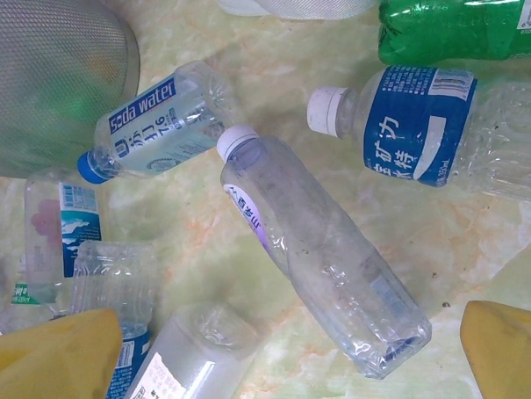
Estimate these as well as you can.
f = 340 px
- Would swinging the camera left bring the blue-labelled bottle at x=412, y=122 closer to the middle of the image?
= no
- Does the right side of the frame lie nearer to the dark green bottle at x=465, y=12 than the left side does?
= yes
